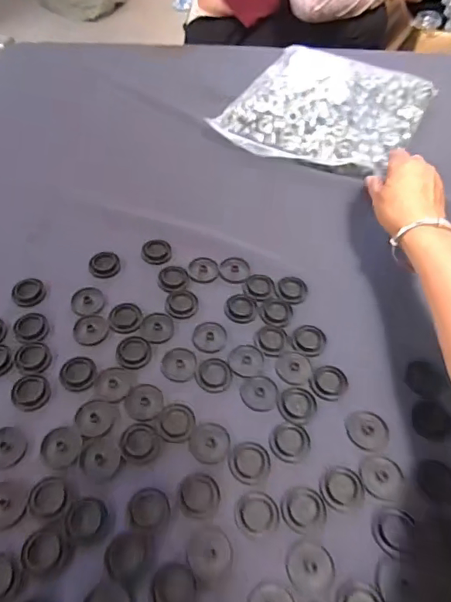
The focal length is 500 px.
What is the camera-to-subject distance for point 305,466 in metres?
0.418

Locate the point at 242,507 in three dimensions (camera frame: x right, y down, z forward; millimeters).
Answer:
(13, 159, 398)

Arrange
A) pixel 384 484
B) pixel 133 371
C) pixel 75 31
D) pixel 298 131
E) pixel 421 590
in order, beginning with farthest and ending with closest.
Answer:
pixel 75 31, pixel 298 131, pixel 133 371, pixel 384 484, pixel 421 590

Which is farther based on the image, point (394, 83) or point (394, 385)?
point (394, 83)

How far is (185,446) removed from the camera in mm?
423

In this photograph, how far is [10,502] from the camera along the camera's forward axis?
39.1 centimetres

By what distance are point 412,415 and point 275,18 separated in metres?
1.063

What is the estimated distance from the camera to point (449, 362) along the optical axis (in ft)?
1.272

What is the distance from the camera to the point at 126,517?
38.9 centimetres

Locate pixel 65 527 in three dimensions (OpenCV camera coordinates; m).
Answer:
(-0.120, 0.168, 0.382)

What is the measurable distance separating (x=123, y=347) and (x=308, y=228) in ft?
0.848

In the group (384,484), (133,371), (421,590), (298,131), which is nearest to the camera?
(421,590)

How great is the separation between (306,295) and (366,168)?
0.715 feet

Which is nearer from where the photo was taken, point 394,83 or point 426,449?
point 426,449

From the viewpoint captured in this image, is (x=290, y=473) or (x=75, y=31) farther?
(x=75, y=31)

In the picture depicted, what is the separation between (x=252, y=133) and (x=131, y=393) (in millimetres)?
390

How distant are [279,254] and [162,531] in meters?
0.298

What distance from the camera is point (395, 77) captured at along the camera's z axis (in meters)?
0.715

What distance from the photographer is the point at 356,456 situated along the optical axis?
425 mm

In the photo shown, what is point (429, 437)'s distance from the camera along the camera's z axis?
1.407 feet

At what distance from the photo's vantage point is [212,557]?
0.377 m

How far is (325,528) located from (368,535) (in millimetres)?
32

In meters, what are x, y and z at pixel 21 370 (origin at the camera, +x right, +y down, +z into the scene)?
(-0.185, 0.062, 0.455)
